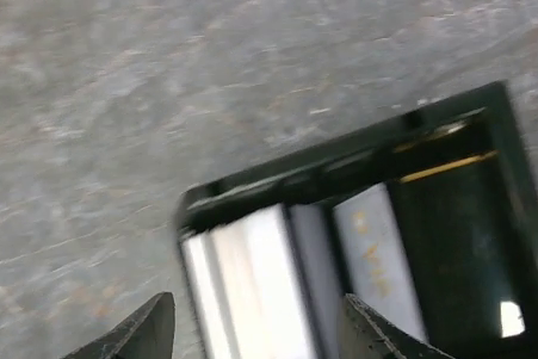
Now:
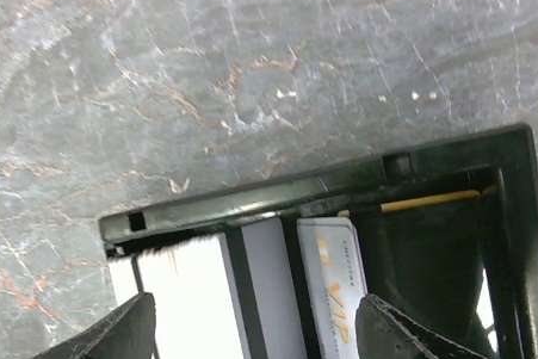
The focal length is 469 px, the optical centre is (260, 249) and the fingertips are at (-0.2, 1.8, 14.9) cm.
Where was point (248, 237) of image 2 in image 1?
[297, 217]
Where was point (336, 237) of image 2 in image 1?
[371, 205]
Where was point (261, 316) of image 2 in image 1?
[311, 279]
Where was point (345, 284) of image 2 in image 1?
[381, 243]
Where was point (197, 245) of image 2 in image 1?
[259, 216]
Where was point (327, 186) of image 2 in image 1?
[355, 153]
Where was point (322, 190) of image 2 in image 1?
[352, 158]
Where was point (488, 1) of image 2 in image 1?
[471, 28]
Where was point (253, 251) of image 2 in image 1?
[301, 227]
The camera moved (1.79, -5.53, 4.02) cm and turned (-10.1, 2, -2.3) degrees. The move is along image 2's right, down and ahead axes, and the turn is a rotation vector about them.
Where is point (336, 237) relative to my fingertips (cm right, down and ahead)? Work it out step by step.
In image 1: (371, 205)
Lens distortion: small
Corrected for the turn = (371, 205) rotated by (10.1, -2, 2.3) degrees = (360, 124)
Parallax in y = 124 - 237 = -113 px
Pixels from centre = 124 - 249 = -125 px
Depth = (focal length * move down - pixels from centre * move ahead) / parallax = (469 * (-5.53) - (-125) * 4.02) / (-113) = (-2593.57 - (-502.5)) / (-113) = -2091.07 / (-113) = 18.5 cm
Right of the camera = (x - centre x) * depth / focal length = (336 - 260) * 18.5 / 469 = 3.0 cm
Down from the camera = (y - centre y) * depth / focal length = (237 - 249) * 18.5 / 469 = -0.5 cm
From the fingertips = (right, down, depth) - fingertips = (3.0, -0.5, 18.5) - (-0.2, 1.8, 14.9) = (3.2, -2.3, 3.6) cm
Would the fingertips close on that exact spot? no
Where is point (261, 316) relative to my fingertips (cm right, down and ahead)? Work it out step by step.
In image 1: (311, 279)
Lens distortion: small
Corrected for the turn = (311, 279) rotated by (10.1, -2, 2.3) degrees = (295, 198)
Parallax in y = 198 - 316 = -118 px
Pixels from centre = 198 - 249 = -51 px
Depth = (focal length * move down - pixels from centre * move ahead) / parallax = (469 * (-5.53) - (-51) * 4.02) / (-118) = (-2593.57 - (-205.02)) / (-118) = -2388.55 / (-118) = 20.2 cm
Right of the camera = (x - centre x) * depth / focal length = (261 - 260) * 20.2 / 469 = 0.0 cm
Down from the camera = (y - centre y) * depth / focal length = (316 - 249) * 20.2 / 469 = 2.9 cm
From the fingertips = (right, down, depth) - fingertips = (0.0, 2.9, 20.2) - (-0.2, 1.8, 14.9) = (0.2, 1.1, 5.3) cm
Would the fingertips close on that exact spot? no
